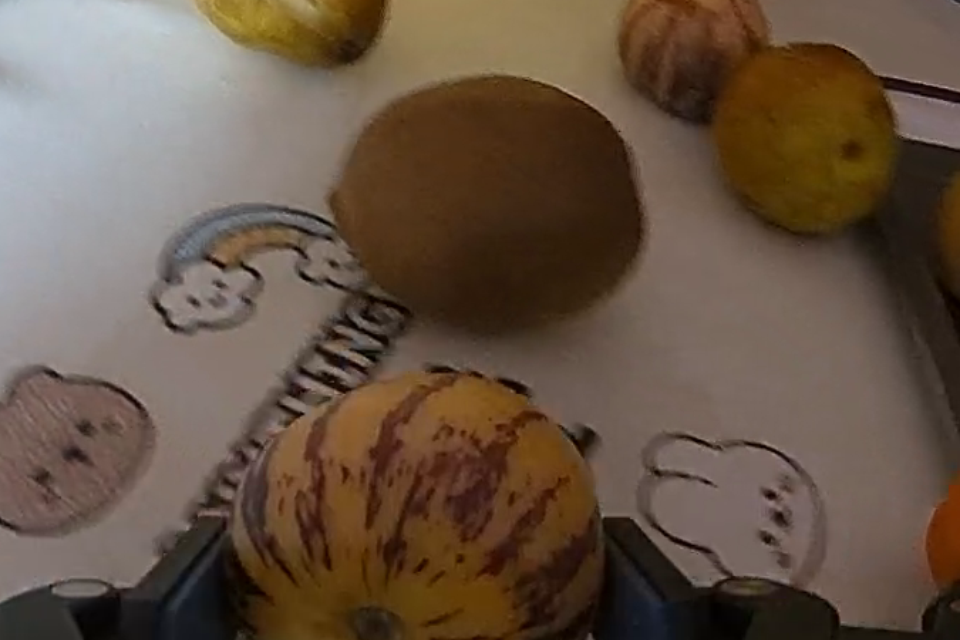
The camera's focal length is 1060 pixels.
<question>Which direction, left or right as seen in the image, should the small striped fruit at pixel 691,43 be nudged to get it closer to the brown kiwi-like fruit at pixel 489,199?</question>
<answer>left</answer>
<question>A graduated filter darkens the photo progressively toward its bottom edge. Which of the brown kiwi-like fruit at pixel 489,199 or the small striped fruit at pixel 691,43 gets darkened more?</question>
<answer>the brown kiwi-like fruit</answer>
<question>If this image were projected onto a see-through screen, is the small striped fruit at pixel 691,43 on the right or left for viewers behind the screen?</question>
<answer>left</answer>
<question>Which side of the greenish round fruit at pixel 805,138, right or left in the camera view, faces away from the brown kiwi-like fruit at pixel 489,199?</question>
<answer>right</answer>
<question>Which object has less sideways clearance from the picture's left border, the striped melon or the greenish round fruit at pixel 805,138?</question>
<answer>the striped melon</answer>
